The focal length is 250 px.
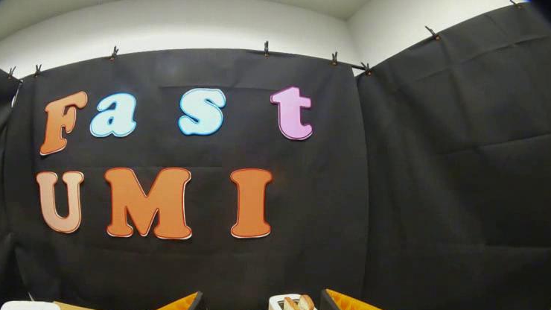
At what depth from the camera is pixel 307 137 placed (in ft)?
3.545

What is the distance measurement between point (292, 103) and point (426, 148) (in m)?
0.638

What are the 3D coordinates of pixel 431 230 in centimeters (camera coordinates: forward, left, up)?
(73.4, -61.6, -30.1)

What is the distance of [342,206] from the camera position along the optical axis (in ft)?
3.424

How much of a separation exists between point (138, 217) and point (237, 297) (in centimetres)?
57.4

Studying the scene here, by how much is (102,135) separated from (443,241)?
1.458 meters

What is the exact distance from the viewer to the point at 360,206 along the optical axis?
1065mm

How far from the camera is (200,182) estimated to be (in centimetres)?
90.3

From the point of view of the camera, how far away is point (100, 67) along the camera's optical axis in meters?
0.888

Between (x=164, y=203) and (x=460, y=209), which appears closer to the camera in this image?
(x=460, y=209)

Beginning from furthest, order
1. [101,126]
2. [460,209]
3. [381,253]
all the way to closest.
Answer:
[381,253] → [101,126] → [460,209]

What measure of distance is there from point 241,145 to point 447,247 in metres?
0.943

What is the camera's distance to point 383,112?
110.1cm

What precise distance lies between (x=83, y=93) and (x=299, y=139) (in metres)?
1.083

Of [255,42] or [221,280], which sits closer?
[221,280]

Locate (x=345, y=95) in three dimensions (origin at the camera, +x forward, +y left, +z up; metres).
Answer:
(1.207, -0.377, 0.368)

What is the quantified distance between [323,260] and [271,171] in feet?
1.690

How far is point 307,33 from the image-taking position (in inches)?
59.11

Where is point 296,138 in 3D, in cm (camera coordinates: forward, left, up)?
(106.2, -9.5, 8.2)

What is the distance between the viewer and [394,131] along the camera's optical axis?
102.2cm

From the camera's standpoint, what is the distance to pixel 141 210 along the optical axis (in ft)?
2.651

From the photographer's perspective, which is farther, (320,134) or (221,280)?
(320,134)

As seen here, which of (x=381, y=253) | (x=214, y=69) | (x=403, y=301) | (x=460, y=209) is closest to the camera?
(x=460, y=209)
